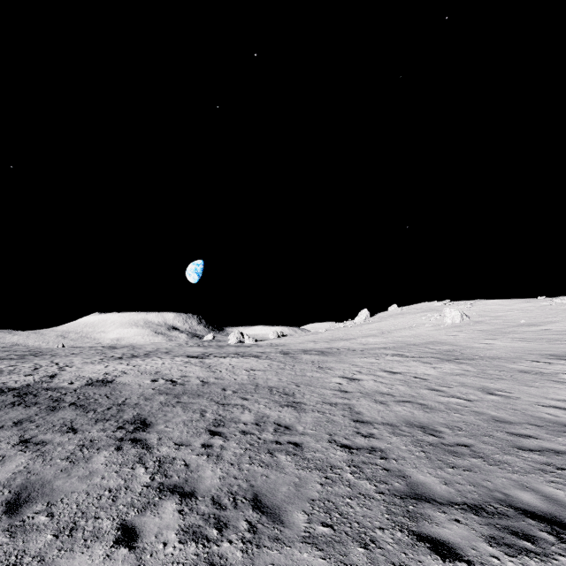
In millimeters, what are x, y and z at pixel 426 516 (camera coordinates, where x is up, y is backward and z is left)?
(-3493, -4242, -2154)

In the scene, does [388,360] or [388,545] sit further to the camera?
[388,360]

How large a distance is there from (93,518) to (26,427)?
6.43 meters

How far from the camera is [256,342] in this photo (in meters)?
63.8

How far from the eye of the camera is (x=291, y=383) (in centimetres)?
1495

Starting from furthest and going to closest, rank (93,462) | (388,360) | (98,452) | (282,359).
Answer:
(282,359), (388,360), (98,452), (93,462)

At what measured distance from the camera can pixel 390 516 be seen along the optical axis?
4.22 metres

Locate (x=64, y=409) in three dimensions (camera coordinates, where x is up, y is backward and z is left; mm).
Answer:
(-4688, -10453, 8085)

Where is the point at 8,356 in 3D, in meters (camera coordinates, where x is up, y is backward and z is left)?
(-9.98, -38.25, 37.11)

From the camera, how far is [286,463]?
19.6ft

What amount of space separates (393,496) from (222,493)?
9.52ft

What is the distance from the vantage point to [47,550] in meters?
3.56

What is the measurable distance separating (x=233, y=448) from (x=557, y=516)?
5.90 meters

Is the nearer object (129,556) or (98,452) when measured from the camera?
(129,556)

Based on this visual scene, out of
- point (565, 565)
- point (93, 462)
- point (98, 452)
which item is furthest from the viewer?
point (98, 452)

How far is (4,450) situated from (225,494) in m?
5.93

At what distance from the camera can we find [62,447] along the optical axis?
690 cm

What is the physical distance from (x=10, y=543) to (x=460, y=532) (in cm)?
598

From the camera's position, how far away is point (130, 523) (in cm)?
408

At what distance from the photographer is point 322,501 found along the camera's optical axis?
461cm

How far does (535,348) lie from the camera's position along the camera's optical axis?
2161 cm

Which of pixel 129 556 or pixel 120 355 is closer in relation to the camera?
pixel 129 556

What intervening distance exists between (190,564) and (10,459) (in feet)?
18.7
